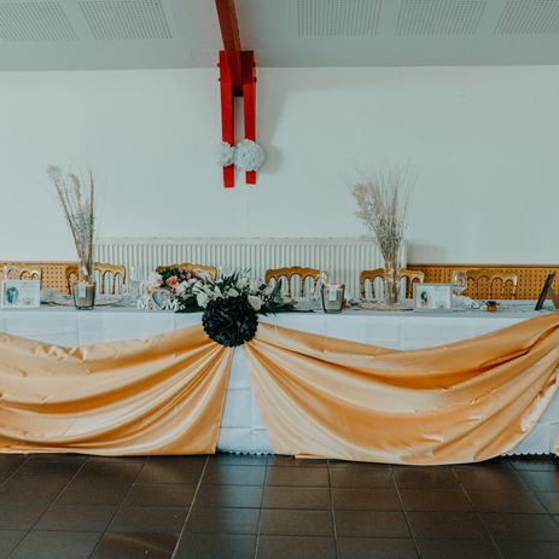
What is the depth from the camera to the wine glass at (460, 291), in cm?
426.6
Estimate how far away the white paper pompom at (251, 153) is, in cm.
608.6
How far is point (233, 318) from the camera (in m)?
3.672
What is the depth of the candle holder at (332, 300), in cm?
381.8
